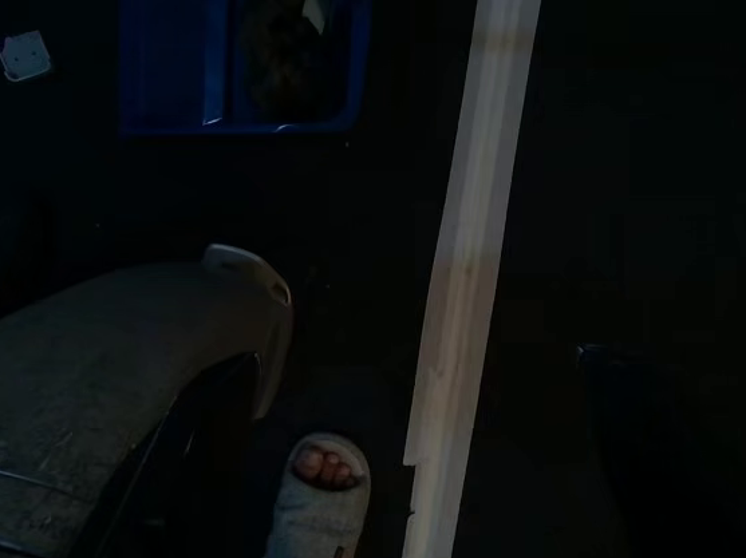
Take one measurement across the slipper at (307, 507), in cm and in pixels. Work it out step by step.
Real size ≈ 9.7 cm
Opposite edges: (277, 500), (363, 522)
Size in pixels = √((363 - 277)² + (522 - 500)²) = 89 px
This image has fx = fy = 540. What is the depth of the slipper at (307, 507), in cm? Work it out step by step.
Distance = focal length · real size / size in pixels = 540 · 9.7 / 89 = 58.9 cm
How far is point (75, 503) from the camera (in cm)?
9.3
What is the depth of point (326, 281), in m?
0.569
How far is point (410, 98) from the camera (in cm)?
56.0
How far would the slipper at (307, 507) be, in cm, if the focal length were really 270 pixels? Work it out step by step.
Distance = focal length · real size / size in pixels = 270 · 9.7 / 89 = 29.4 cm
